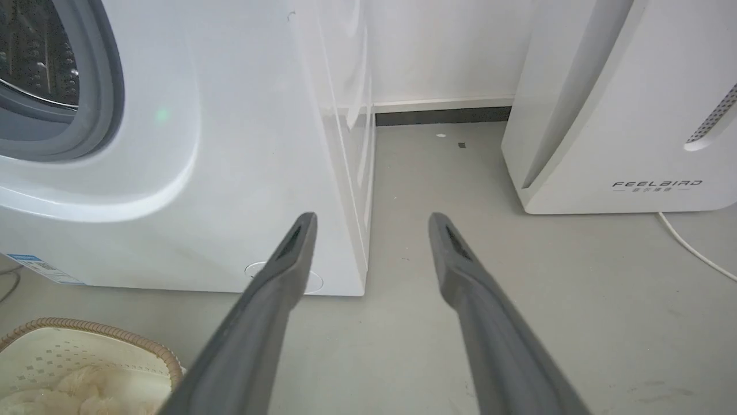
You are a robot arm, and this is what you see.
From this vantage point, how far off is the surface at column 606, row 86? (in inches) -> Relative to the camera, the surface at column 606, row 86 sits at a depth of 13.2 in.
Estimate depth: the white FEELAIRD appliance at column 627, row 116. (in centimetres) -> The white FEELAIRD appliance at column 627, row 116 appears at a camera distance of 35.9 cm.
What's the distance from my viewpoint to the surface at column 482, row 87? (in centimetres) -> The depth of the surface at column 482, row 87 is 70.9 cm.
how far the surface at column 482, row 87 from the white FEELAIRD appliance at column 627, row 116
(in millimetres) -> distance from the surface at column 482, row 87 to the white FEELAIRD appliance at column 627, row 116 is roughly 398 mm
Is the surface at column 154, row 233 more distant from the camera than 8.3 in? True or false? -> True
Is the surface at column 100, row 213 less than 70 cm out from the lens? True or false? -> True
